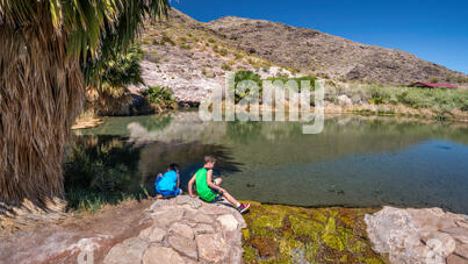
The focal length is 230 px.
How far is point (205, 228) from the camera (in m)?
3.363
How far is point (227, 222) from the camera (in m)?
3.679
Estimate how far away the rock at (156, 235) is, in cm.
309.4
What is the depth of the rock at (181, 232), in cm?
320.5
